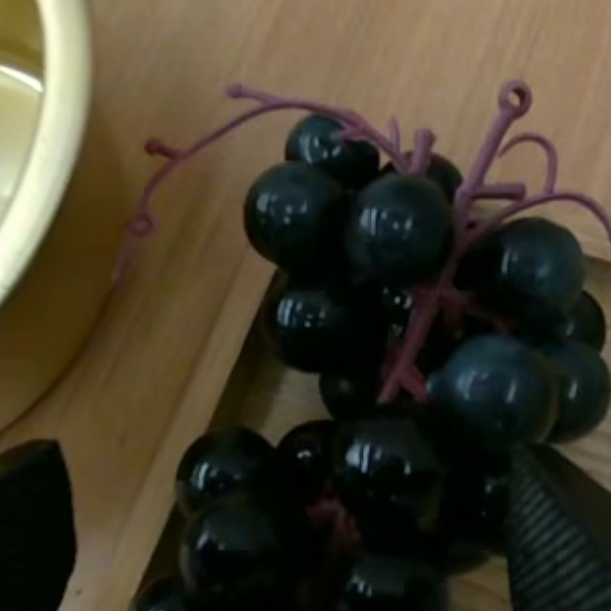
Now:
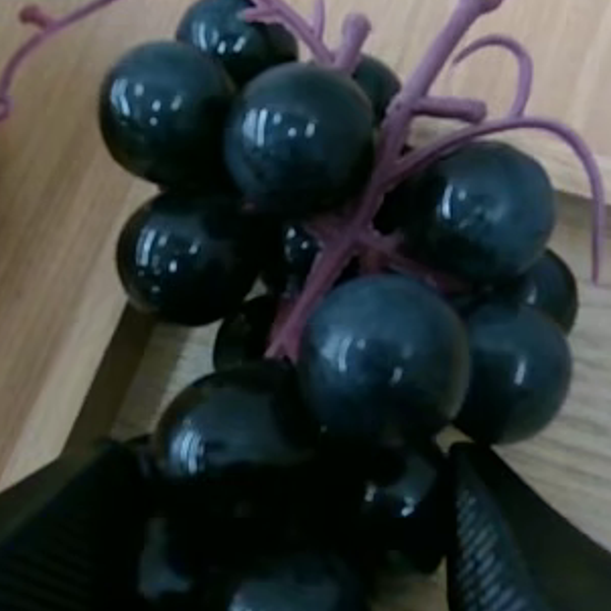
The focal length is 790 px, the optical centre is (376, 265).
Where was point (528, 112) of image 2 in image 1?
[558, 188]
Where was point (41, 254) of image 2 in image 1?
[166, 300]
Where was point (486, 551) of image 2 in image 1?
on the gripper
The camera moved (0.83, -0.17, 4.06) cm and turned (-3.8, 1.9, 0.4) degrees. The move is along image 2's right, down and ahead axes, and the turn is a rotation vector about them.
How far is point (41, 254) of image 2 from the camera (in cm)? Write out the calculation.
Same point in image 1: (166, 300)
Lens distortion: small
Corrected for the turn = (166, 300) rotated by (3.8, -1.9, -0.4) degrees = (138, 249)
Disparity in x = 138 - 41 = 97 px
Pixels from centre = 138 - 376 = -238 px
Depth = (focal length * move right - pixels from centre * move ahead) / disparity = (790 * 0.83 - (-238) * 4.06) / 97 = (655.7 - (-966.28)) / 97 = 1621.98 / 97 = 16.7 cm
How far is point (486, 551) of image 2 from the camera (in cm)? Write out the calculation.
Same point in image 1: it moves with the camera, so can't triangulate
Depth ~ 9.7 cm
